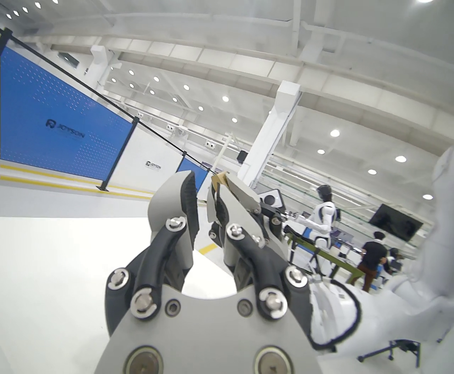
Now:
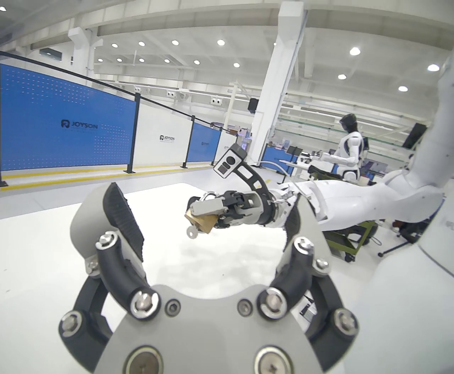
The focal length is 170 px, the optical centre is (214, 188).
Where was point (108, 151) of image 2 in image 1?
[88, 162]
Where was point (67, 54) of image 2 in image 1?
[83, 65]
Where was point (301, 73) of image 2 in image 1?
[287, 140]
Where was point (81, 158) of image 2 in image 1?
[55, 162]
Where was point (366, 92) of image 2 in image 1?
[340, 169]
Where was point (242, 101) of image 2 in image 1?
[233, 150]
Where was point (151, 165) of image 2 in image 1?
[129, 187]
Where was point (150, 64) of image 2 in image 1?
[159, 97]
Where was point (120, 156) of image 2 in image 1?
[98, 171]
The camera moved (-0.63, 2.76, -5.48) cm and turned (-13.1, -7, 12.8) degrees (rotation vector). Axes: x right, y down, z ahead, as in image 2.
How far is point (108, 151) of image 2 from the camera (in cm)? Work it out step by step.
Same point in image 1: (88, 162)
Lens distortion: too large to triangulate
Depth by eye ≈ 226.3 cm
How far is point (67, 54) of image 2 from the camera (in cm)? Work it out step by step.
Same point in image 1: (83, 65)
Lens distortion: too large to triangulate
Depth by eye ≈ 603.5 cm
